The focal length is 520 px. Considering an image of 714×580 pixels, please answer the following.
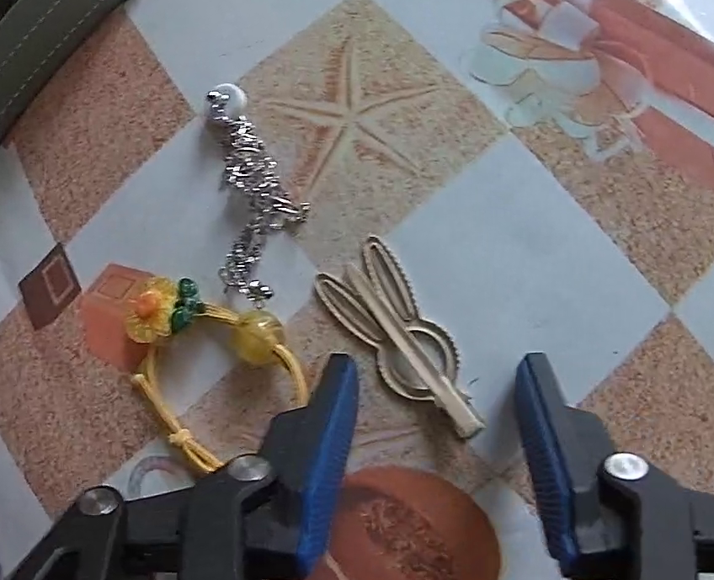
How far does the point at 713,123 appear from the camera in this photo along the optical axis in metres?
0.122

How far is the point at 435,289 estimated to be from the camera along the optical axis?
0.429ft

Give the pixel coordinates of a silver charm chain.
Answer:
(251, 189)

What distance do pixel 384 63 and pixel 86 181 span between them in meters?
0.102

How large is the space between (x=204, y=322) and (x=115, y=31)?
111 mm

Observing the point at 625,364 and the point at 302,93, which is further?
the point at 302,93

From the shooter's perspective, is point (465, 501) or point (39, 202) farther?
point (39, 202)

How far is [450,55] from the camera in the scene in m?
0.136

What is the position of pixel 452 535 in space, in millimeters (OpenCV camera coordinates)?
(23, 65, 124)

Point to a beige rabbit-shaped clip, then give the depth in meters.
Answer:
(402, 341), 0.129 meters

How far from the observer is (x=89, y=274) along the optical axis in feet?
0.484

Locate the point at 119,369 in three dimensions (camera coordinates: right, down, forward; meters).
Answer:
(-0.071, 0.024, 0.143)

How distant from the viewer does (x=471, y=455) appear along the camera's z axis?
125 mm

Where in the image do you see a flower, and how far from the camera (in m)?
(151, 311), 0.134 m

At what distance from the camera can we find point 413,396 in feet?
0.421

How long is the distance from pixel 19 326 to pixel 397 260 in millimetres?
130

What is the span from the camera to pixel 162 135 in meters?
0.148

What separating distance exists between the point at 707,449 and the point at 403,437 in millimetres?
85

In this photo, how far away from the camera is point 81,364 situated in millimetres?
145
